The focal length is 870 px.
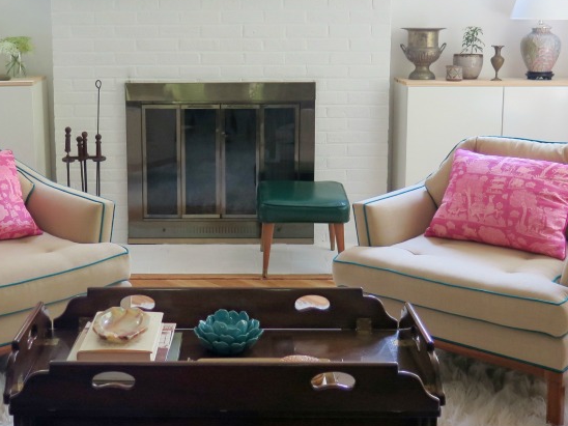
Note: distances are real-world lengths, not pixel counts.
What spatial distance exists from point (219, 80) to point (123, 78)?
1.66ft

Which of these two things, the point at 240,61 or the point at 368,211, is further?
the point at 240,61

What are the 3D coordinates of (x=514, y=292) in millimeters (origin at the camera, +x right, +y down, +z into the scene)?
(704, 241, 2752)

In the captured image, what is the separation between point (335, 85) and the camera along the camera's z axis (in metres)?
4.60

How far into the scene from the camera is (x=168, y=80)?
454 cm

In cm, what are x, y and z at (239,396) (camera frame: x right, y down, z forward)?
(-10, 41, 197)

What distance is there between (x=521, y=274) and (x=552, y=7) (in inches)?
79.0

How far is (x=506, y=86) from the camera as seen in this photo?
14.7 feet

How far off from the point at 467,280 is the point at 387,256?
324 mm

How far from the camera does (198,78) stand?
4.55 m

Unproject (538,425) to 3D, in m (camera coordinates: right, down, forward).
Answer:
(0.77, 0.65, 2.78)

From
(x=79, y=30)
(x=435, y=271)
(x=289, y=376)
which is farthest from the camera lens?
(x=79, y=30)

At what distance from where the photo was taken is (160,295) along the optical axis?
96.0 inches

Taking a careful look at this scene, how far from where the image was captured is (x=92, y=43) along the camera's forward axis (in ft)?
14.6

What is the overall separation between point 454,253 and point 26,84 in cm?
238

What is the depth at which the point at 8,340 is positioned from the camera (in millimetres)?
2796

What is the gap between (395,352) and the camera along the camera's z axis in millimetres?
2273

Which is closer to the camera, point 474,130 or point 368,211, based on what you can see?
point 368,211

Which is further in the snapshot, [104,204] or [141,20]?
[141,20]

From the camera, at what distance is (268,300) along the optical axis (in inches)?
95.6

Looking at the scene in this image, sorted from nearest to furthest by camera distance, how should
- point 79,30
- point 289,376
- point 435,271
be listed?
point 289,376 → point 435,271 → point 79,30

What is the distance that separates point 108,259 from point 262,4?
1972 millimetres

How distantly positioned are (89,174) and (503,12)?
95.1 inches
